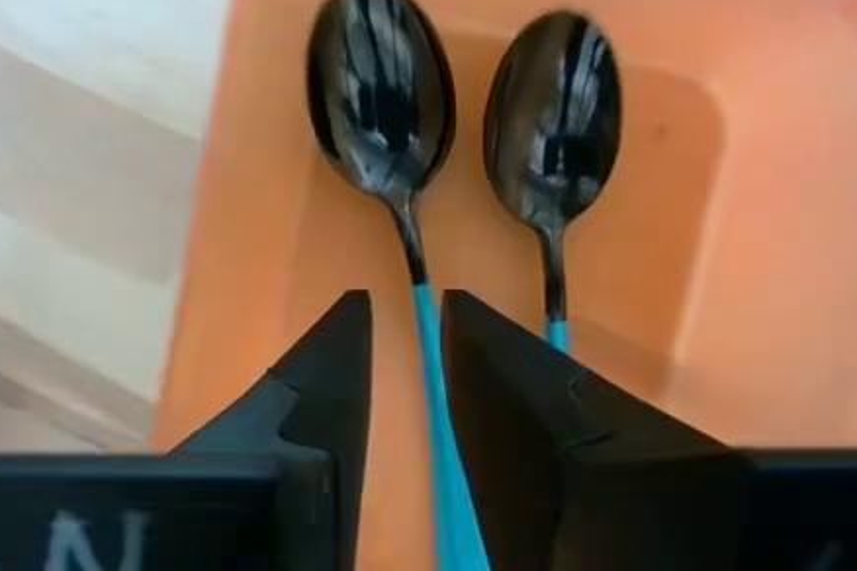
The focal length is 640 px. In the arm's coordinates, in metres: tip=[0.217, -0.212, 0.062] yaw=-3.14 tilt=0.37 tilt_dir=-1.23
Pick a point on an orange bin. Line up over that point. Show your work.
Orange bin: pixel (760, 247)
Going straight down, the gripper lands at: (428, 279)
Error right in the image ≈ 0.089 m
Error up in the image ≈ 0.008 m
Image right, in the arm's axes = (cos(yaw), sin(yaw)) = (cos(-3.14), sin(-3.14)) = (-1.000, -0.002)
Image up, in the arm's axes = (-sin(yaw), cos(yaw)) = (0.002, -1.000)
Move = error right × image right + error up × image up = 0.089 × (-1.000, -0.002) + 0.008 × (0.002, -1.000) = (-0.089, -0.008) m
Target = tip + move = (0.217, -0.212) + (-0.089, -0.008) = (0.128, -0.220) m
Distance to move = √((-0.089)² + (-0.008)²) = 0.089 m
Already lined up (within 0.02 m)? 0.089 ≥ 0.02, so no
